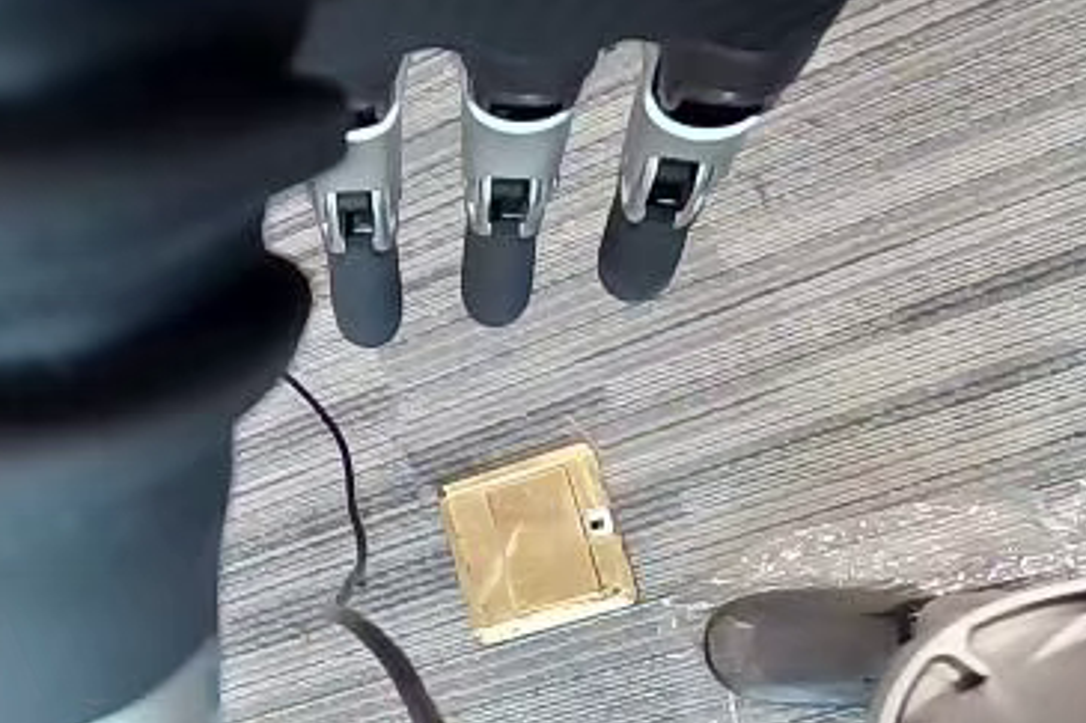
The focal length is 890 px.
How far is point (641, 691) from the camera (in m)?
0.581
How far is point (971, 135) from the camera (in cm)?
56.2
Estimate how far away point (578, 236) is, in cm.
61.4
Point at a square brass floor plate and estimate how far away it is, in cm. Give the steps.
Location: (543, 560)
Opposite edges: (511, 465), (558, 622)
Span in pixels = sqrt((558 - 511)^2 + (622 - 465)^2) = 164 px
Real span: about 10.5 cm
Depth = focal length * real span / span in pixels = 890 * 10.5 / 164 = 57.0 cm
